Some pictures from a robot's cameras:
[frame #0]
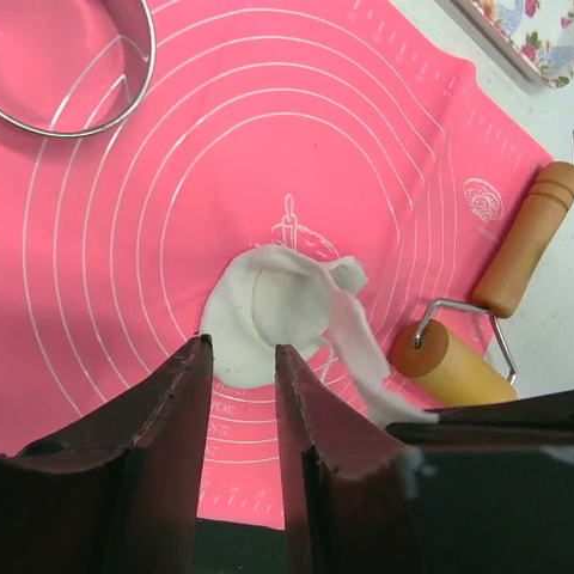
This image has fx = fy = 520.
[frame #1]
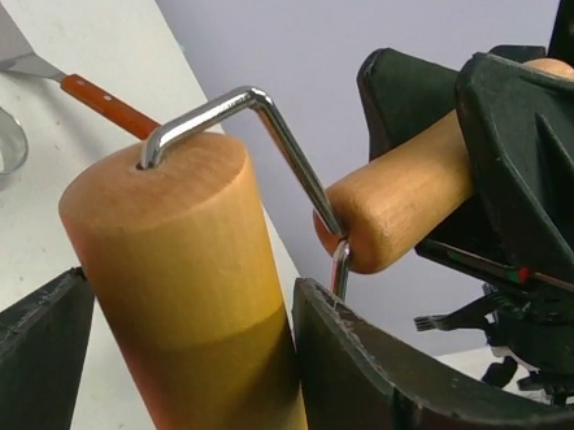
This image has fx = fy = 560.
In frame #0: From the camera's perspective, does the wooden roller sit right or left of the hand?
Right
